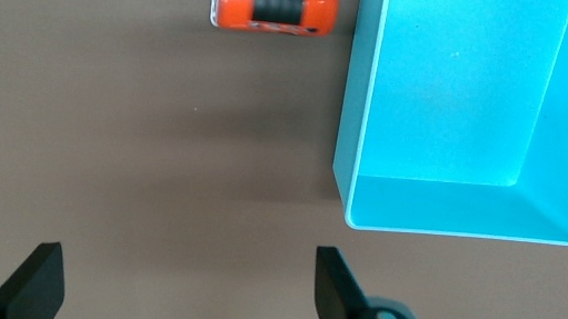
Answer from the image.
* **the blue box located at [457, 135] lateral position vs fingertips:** 283 millimetres to the right
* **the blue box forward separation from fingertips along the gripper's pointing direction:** 323 millimetres
